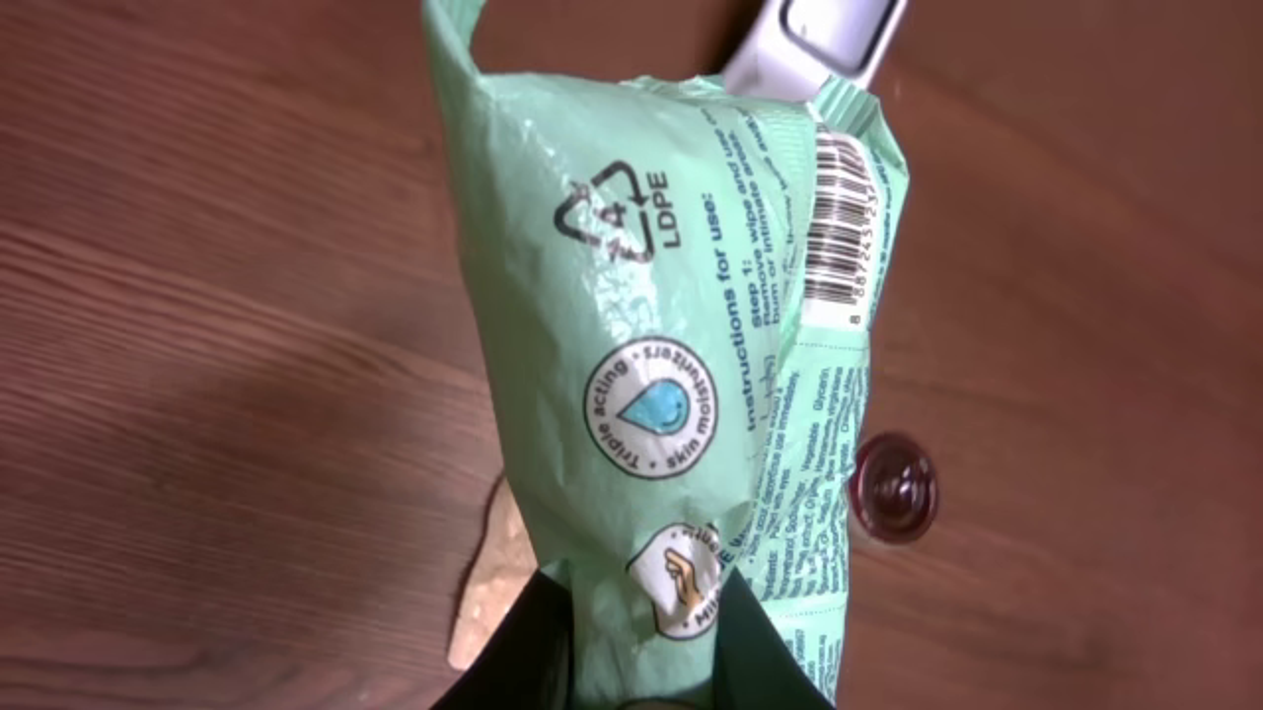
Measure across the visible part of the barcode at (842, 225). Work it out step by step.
Physical span: about 3.0 cm
Edge pixels: (837, 326), (848, 137)
Span in pixels = sqrt((848 - 837)^2 + (326 - 137)^2) = 189 px
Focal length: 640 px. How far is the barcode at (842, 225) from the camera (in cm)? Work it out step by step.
Distance = focal length * physical span / span in pixels = 640 * 3.0 / 189 = 10.2 cm
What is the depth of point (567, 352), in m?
0.07
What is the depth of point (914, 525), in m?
0.36
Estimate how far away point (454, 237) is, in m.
0.37
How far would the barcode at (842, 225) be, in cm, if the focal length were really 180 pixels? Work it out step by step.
Distance = focal length * physical span / span in pixels = 180 * 3.0 / 189 = 2.9 cm
